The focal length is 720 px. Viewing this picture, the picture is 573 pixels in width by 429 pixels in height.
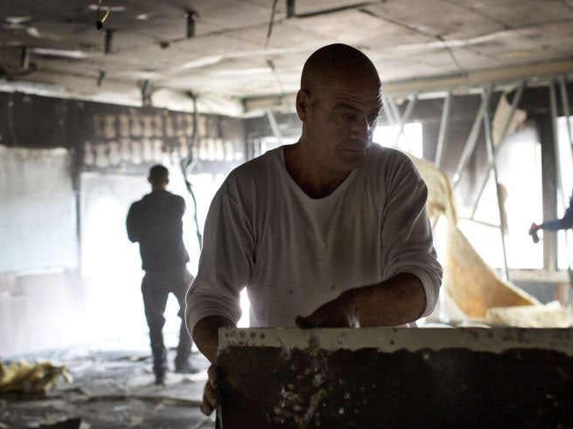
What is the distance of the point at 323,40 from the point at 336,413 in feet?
20.6

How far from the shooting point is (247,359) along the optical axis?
4.41 ft

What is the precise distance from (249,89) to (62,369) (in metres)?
5.33

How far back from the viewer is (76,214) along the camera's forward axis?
28.3 ft

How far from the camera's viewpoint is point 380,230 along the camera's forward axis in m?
1.76

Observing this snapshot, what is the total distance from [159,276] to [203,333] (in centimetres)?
499

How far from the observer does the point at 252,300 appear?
1.83 m

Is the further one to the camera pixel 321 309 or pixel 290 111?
pixel 290 111

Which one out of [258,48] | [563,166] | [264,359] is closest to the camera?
[264,359]

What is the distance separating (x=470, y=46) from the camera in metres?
7.73

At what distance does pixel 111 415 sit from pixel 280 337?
435 centimetres

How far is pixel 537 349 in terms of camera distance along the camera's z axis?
1115mm

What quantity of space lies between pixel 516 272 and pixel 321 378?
27.3ft

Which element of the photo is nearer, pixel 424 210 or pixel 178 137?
pixel 424 210

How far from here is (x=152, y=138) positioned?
9.76 m

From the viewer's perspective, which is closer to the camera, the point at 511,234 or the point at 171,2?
the point at 171,2

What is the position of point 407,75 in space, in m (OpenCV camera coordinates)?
(1.57, -1.82, 9.41)

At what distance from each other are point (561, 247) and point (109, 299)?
5656 mm

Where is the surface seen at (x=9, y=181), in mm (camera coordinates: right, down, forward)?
(-3050, -369, 7861)

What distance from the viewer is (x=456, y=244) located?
7.66 metres

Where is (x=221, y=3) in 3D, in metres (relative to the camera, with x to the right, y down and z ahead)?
(-0.52, -1.70, 5.77)

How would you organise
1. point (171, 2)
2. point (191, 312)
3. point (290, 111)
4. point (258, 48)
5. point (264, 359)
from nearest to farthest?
point (264, 359) → point (191, 312) → point (171, 2) → point (258, 48) → point (290, 111)

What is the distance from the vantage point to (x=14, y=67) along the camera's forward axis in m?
7.85
